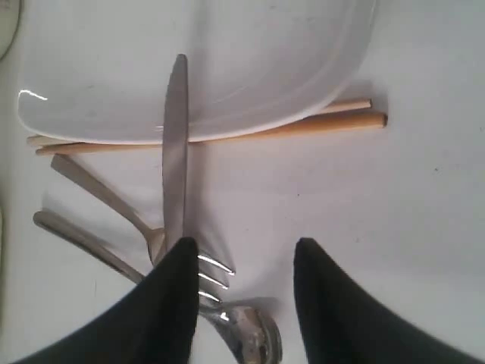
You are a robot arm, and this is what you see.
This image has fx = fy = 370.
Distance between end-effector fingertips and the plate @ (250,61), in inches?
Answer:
4.5in.
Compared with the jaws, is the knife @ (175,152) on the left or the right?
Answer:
Left.
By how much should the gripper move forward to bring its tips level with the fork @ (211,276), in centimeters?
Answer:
6.1cm.
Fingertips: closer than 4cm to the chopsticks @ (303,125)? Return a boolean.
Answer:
False
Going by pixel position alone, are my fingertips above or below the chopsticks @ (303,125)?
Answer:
Below.
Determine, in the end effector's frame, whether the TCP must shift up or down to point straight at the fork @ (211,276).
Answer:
Down.
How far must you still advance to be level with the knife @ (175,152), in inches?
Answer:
3.5in.
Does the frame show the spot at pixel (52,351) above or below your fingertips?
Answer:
Below.
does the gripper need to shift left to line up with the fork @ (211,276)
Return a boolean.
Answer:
True
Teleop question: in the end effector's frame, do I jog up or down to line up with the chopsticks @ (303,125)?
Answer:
Up.
